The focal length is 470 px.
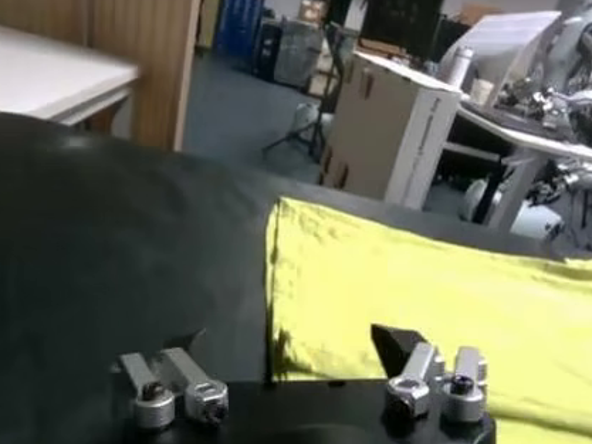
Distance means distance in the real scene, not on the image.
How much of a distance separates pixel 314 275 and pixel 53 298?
188mm

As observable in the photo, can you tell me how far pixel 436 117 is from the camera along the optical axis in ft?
3.87

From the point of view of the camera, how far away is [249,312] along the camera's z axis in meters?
0.31

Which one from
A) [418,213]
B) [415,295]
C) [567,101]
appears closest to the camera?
[415,295]

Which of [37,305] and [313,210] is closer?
[37,305]

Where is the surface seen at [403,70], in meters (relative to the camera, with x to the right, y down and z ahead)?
(0.317, -0.448, 1.397)

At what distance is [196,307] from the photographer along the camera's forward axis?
0.30 meters

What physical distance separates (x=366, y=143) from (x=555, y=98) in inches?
69.69

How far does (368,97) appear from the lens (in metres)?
1.50

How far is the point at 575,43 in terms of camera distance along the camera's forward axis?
8.909 feet

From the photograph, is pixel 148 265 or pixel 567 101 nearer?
pixel 148 265

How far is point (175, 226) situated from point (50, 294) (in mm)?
131

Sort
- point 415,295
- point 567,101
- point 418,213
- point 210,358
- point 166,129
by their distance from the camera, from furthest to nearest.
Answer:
point 567,101
point 166,129
point 418,213
point 415,295
point 210,358

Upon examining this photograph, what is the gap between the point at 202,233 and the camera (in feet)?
1.29

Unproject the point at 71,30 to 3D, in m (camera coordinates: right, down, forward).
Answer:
(-0.586, -0.499, 1.190)

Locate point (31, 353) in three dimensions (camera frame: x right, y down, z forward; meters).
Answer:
(-0.136, 0.068, 0.232)

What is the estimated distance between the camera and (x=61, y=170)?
0.43 metres

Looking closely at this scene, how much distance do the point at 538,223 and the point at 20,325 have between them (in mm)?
3100

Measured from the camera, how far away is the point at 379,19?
2.15 metres

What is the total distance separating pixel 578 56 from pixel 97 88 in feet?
9.34

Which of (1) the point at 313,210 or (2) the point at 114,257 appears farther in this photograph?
(1) the point at 313,210

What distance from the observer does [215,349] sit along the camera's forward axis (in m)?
0.27

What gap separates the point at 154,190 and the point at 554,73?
9.955 ft
